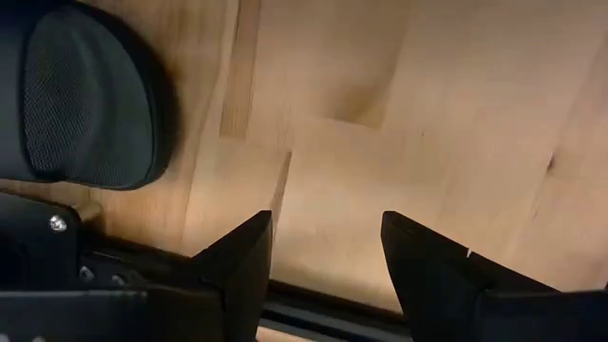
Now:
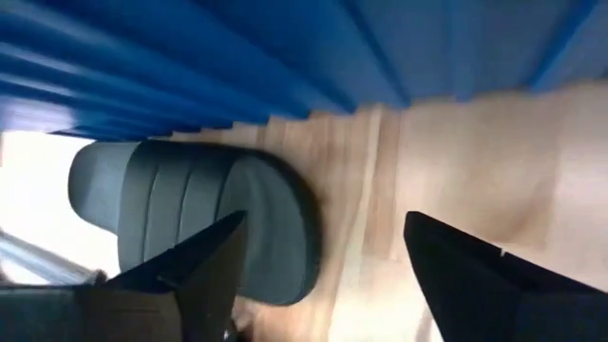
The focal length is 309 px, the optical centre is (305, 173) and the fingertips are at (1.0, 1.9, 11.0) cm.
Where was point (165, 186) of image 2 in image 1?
out of view
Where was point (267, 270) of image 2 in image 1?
[109, 152]
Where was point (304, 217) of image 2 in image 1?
[148, 90]
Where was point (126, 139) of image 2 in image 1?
out of view
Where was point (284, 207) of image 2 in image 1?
[124, 77]
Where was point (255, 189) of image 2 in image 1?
[83, 53]
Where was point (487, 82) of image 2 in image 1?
out of view
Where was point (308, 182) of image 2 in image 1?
[155, 52]
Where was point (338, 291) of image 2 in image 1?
[195, 173]
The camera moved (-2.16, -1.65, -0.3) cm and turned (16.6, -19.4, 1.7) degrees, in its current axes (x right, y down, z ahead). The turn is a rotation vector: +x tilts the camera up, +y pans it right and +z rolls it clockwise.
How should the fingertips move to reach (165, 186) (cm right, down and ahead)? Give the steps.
In image 1: out of view, so can't triangulate
Depth by eye ≈ 20.6 cm
Right of the camera = (x - centre x) * depth / focal length = (165 - 305) * 20.6 / 309 = -9.3 cm
Down from the camera = (y - centre y) * depth / focal length = (186 - 173) * 20.6 / 309 = 0.9 cm
From the fingertips = (right, down, depth) - fingertips = (-9.3, 0.9, 20.6) - (1.0, 1.9, 11.0) = (-10.3, -1.0, 9.6) cm
Is that point where the fingertips would close? no
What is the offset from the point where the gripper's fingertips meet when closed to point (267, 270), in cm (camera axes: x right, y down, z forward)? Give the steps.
In image 1: (109, 152)
Lens distortion: small
Corrected for the turn = (109, 152) rotated by (-16.6, 19.4, -1.7) degrees = (232, 244)
Shift in x = 232 - 267 = -35 px
Pixels from centre = 232 - 305 = -73 px
Depth = (focal length * move right - pixels from centre * move ahead) / shift = (309 * (-2.16) - (-73) * (-0.3)) / (-35) = (-667.44 - 21.9) / (-35) = -689.34 / (-35) = 19.7 cm
Right of the camera = (x - centre x) * depth / focal length = (267 - 305) * 19.7 / 309 = -2.4 cm
Down from the camera = (y - centre y) * depth / focal length = (270 - 173) * 19.7 / 309 = 6.2 cm
From the fingertips = (right, down, depth) - fingertips = (-2.4, 6.2, 19.7) - (1.0, 1.9, 11.0) = (-3.4, 4.3, 8.7) cm
Is that point where the fingertips would close? no
